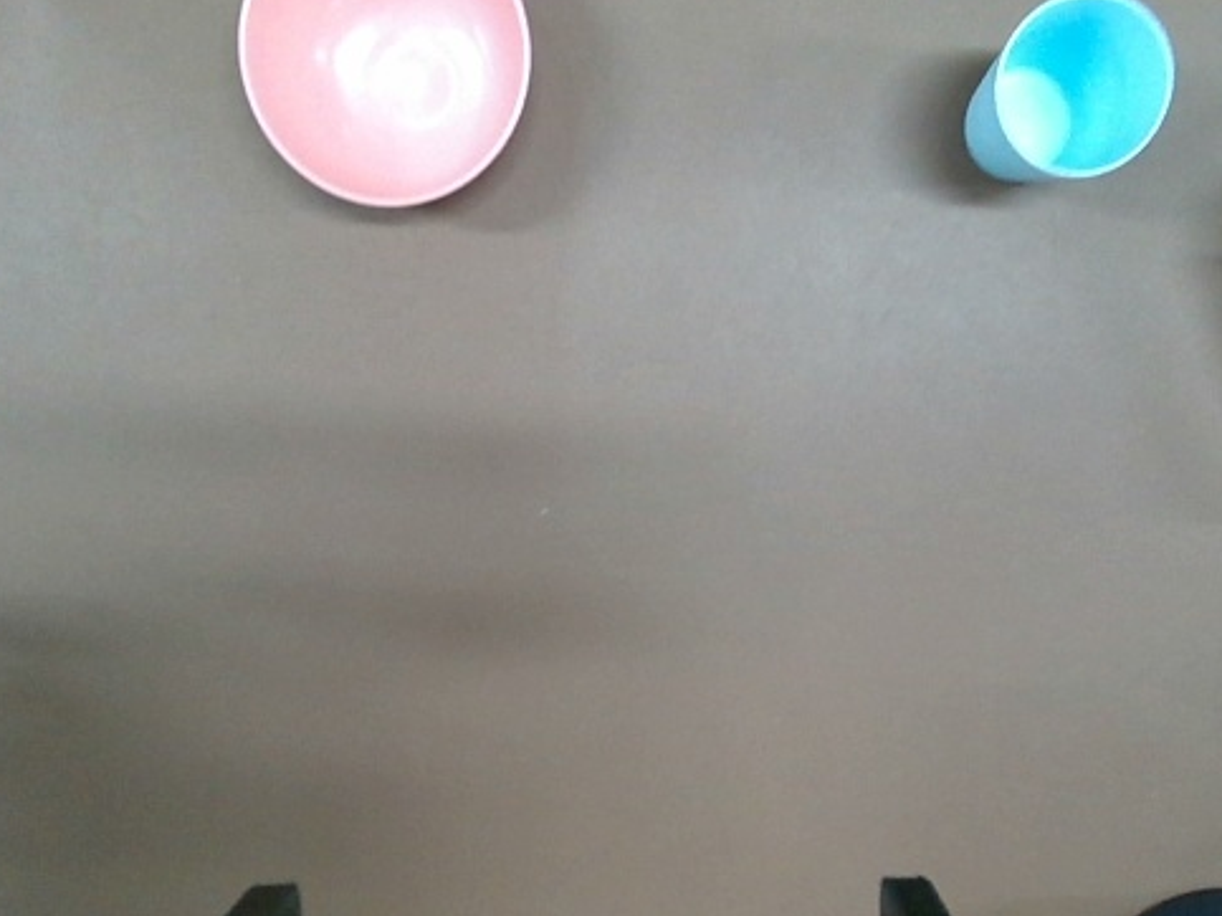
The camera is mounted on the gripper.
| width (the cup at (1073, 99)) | 8 centimetres |
